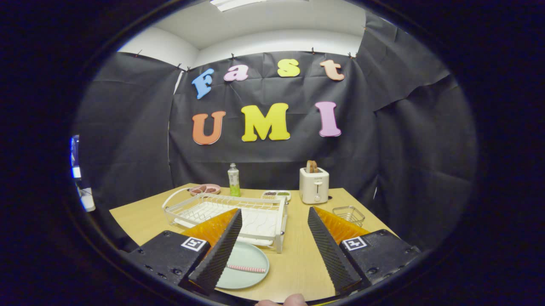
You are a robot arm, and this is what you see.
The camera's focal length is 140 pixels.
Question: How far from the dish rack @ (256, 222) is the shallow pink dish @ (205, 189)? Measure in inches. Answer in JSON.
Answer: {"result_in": 20.4}

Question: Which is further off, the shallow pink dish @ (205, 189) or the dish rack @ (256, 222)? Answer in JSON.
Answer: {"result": "shallow pink dish"}

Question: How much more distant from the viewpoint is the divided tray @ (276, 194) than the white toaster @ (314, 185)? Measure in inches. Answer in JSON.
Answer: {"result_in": 6.4}

